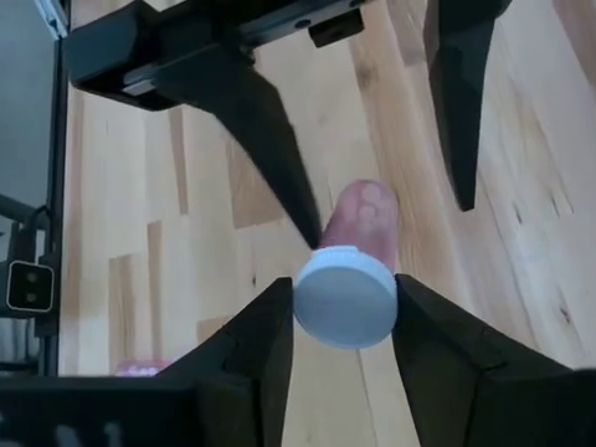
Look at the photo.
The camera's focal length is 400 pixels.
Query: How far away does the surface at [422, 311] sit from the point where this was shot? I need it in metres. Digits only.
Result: 0.082
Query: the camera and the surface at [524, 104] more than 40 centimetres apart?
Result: No.
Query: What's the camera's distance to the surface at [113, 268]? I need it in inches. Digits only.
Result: 15.2
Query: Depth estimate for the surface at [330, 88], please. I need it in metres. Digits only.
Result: 0.375
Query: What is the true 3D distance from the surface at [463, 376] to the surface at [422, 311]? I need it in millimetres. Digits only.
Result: 19
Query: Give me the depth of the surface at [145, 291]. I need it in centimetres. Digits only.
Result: 36.9
